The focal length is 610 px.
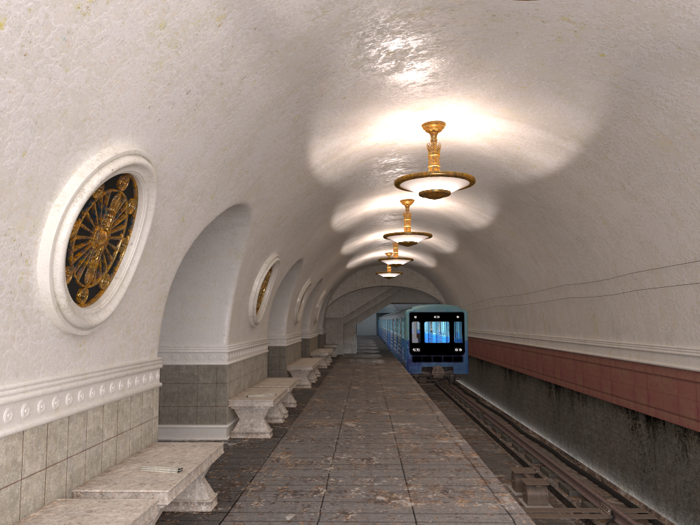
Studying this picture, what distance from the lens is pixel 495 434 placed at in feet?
45.2

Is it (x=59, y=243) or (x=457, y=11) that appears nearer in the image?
(x=59, y=243)

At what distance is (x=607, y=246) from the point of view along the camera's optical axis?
27.7 feet

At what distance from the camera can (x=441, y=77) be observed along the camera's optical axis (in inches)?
242

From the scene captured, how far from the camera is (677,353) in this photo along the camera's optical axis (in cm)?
722

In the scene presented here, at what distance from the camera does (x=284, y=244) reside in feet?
33.1

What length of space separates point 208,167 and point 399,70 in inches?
82.5

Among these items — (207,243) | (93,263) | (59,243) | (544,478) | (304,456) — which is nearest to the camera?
(59,243)

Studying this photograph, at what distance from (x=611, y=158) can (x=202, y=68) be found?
4.81 metres

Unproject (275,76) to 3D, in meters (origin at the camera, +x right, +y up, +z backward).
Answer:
(-0.59, 1.47, -4.78)

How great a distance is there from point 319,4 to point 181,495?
3.97 metres

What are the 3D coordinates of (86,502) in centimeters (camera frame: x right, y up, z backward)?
(-153, -139, -353)

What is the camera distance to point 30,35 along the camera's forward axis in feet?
8.31

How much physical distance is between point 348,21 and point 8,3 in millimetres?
2725

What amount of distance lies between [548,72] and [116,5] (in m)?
4.19

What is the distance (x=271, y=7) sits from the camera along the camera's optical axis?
12.7 ft

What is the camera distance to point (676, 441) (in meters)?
7.51

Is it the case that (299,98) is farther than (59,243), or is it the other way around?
(299,98)

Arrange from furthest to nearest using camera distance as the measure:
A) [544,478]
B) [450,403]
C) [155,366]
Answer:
[450,403]
[544,478]
[155,366]

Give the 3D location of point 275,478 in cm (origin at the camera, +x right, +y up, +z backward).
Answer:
(-74, -214, -598)

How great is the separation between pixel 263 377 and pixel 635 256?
6.45 m

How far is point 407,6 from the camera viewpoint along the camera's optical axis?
464cm

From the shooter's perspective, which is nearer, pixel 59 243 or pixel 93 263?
pixel 59 243
